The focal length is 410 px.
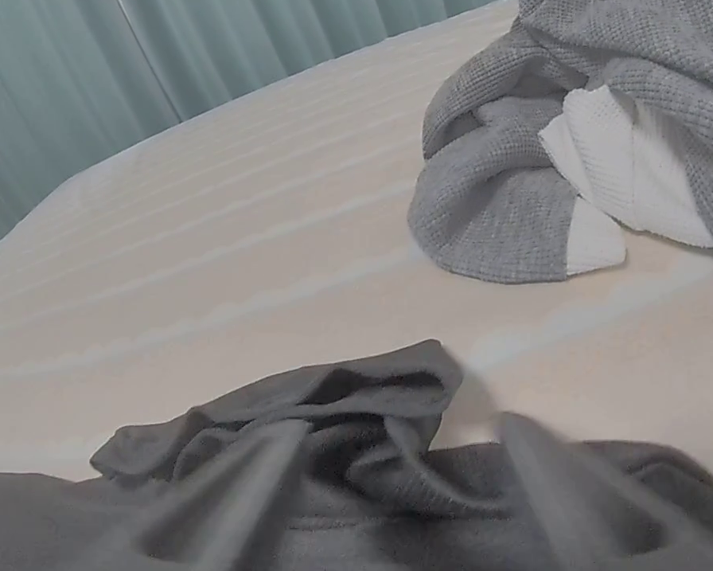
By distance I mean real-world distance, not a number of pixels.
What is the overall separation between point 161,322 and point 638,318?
25.8cm

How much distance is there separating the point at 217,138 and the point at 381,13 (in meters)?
0.810

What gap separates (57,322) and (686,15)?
484mm

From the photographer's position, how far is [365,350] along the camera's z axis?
0.176 meters

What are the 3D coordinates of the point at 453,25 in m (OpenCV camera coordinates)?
(0.197, -0.526, 0.722)

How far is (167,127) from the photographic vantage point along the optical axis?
135.9 centimetres

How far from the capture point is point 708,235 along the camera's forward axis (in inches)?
4.88

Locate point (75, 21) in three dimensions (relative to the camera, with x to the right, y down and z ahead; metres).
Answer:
(-1.019, -0.870, 1.101)

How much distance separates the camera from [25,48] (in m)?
1.152

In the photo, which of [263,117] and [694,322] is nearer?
[694,322]

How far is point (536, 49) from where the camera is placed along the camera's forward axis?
0.654ft

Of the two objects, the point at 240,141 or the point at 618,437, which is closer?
the point at 618,437

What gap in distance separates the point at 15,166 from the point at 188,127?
4.075 ft

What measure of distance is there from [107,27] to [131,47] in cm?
11.6

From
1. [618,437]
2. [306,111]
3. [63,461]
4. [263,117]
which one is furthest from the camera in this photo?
[263,117]

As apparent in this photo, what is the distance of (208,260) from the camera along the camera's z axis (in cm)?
29.8

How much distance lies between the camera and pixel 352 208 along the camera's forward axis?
0.897 feet

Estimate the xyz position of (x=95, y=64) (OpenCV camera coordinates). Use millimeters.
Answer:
(-958, -743, 1208)

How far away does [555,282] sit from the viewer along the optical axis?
0.159 metres

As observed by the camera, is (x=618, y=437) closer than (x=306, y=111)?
Yes

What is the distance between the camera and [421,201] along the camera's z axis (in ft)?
0.675

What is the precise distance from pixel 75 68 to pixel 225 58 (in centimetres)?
60.2

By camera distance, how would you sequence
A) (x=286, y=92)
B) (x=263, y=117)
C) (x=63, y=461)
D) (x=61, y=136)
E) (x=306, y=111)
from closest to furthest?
(x=63, y=461)
(x=306, y=111)
(x=263, y=117)
(x=286, y=92)
(x=61, y=136)
